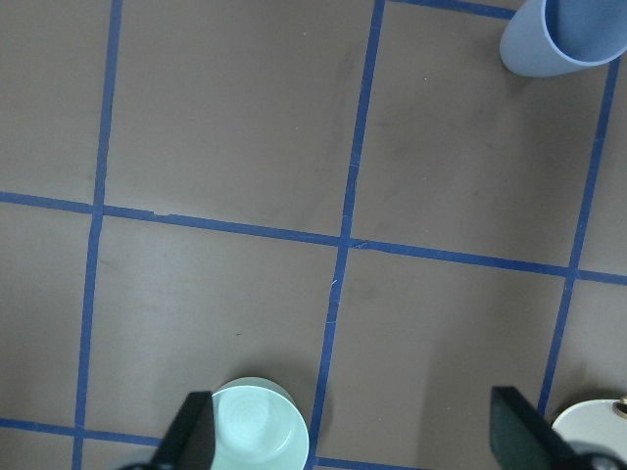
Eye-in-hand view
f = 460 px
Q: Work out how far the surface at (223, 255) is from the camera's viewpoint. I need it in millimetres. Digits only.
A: 452
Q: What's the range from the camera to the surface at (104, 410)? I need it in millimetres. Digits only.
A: 472
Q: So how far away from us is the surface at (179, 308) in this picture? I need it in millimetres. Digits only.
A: 459
